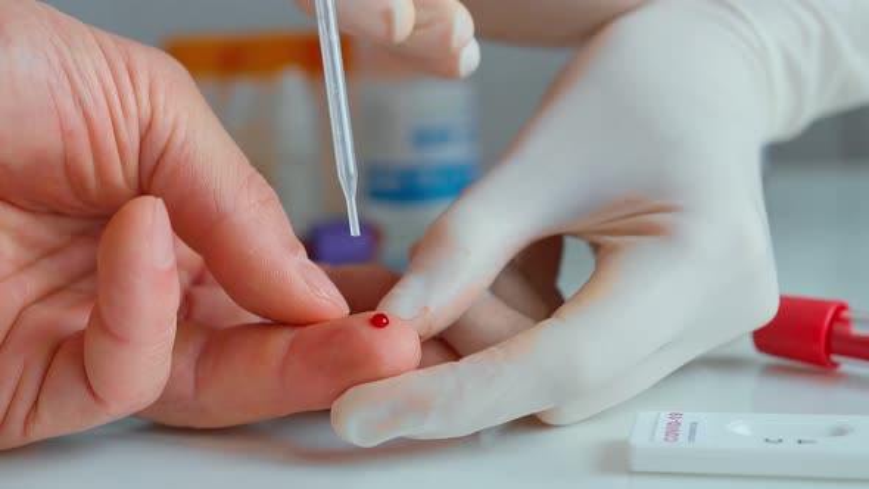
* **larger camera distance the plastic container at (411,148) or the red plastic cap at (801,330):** the plastic container
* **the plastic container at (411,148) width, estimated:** 0.037 m
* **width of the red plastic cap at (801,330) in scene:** 0.018 m
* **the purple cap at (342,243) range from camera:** 0.478 m
